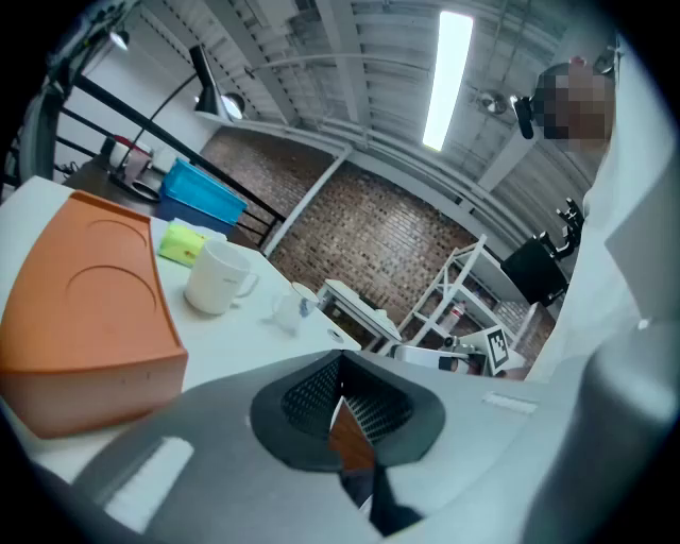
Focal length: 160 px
[request] Locate a plain white mug and estimate the distance from the camera (m).
[reply] (218, 277), 0.2 meters
[request] distance camera the blue box
Round it.
[reply] 0.6 meters.
